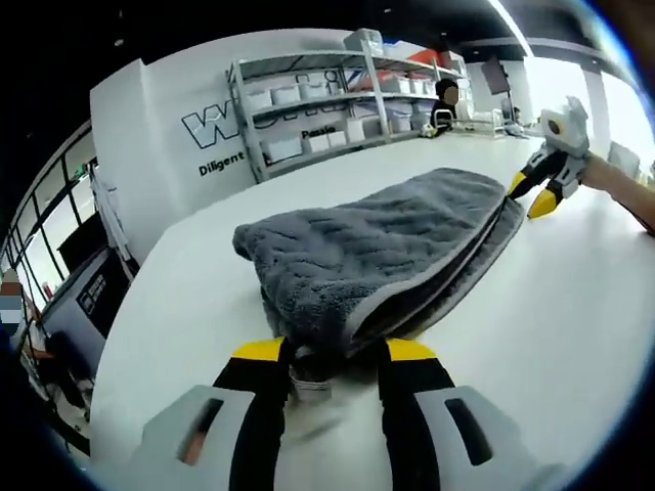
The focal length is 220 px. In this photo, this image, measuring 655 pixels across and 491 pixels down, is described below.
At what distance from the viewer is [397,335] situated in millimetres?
128

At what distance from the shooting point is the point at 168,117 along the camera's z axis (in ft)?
4.947

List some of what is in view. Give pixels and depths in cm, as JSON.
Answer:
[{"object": "grey towel", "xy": [384, 243], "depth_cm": 15.2}]

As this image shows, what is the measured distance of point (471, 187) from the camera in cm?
24.1

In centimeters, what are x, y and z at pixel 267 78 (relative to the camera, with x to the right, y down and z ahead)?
(-76.9, -199.3, 194.7)

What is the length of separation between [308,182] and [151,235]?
2123 mm

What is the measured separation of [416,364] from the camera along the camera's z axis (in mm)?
76

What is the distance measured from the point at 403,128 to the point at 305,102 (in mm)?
1595

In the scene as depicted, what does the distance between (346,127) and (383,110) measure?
1.615 feet

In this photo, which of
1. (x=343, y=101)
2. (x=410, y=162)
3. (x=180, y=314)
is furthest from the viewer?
(x=343, y=101)

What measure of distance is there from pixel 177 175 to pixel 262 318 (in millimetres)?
2388

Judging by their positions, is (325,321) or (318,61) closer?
(325,321)

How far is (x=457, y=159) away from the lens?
0.513 meters

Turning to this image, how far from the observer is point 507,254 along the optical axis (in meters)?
0.159

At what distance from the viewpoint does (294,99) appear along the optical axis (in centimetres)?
187.3

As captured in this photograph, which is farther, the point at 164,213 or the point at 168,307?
the point at 164,213

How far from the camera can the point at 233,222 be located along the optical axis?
1.466 ft

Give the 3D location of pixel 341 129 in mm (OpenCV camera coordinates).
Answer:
(116, -1431, 2424)
